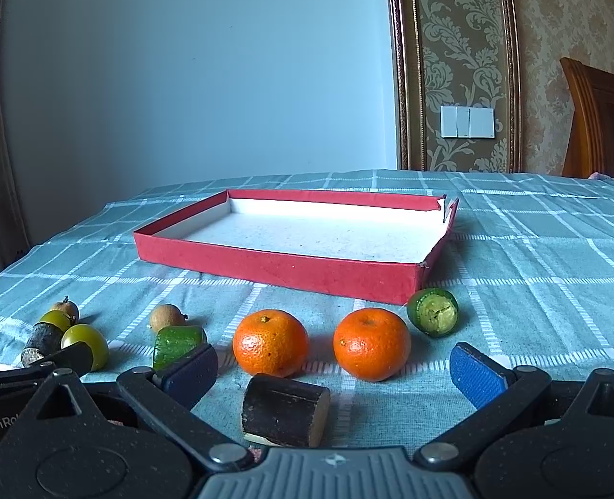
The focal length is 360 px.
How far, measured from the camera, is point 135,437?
2.22 inches

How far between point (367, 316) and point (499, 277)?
0.159m

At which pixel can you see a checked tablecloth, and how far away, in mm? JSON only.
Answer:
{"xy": [555, 277], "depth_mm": 270}

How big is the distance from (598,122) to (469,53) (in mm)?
518

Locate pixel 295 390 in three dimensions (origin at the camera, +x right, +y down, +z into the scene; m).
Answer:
(-0.006, 0.061, 0.149)

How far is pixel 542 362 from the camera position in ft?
0.591

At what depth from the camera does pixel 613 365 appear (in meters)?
0.157

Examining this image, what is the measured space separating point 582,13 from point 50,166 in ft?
6.290

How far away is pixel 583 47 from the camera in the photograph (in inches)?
33.91

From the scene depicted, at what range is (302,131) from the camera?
3.149 ft

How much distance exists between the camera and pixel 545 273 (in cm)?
27.9

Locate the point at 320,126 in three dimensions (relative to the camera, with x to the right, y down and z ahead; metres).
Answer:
(0.032, -0.341, 0.958)

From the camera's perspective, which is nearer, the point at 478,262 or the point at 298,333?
the point at 298,333

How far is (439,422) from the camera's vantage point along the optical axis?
15.7cm

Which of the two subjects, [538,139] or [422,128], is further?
[538,139]

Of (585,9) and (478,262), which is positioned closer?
(478,262)

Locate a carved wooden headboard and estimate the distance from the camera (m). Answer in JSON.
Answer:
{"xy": [604, 118], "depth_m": 0.849}

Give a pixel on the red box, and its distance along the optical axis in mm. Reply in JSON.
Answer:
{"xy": [285, 272], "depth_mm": 292}

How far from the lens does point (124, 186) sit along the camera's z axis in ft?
3.195

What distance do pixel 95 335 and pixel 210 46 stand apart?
0.899 meters
